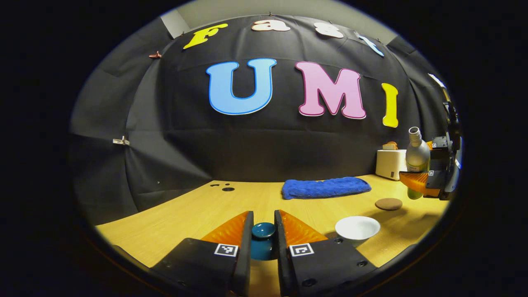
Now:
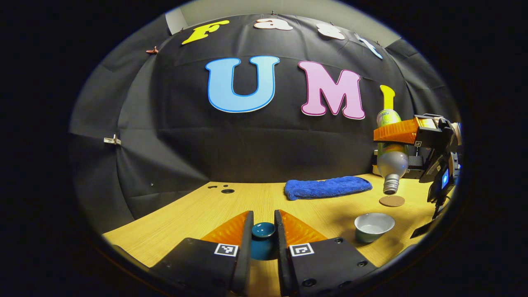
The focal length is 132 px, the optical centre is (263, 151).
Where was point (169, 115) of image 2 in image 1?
[174, 118]
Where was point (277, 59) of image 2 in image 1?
[274, 61]
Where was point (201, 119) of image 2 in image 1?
[204, 121]
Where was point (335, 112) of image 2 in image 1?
[333, 112]
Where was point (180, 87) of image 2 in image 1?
[183, 91]
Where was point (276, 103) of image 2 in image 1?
[274, 104]
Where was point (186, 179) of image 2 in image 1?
[191, 178]
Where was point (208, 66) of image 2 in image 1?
[208, 70]
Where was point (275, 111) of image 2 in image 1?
[273, 112]
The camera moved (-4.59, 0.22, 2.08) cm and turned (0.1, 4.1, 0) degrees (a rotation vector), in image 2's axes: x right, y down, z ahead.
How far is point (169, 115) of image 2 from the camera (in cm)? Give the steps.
Match in image 1: (174, 118)
Lens distortion: too large to triangulate
Depth ~ 49.6 cm
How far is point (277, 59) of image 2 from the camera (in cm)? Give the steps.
Match in image 1: (274, 61)
Lens distortion: too large to triangulate
Depth ~ 47.2 cm
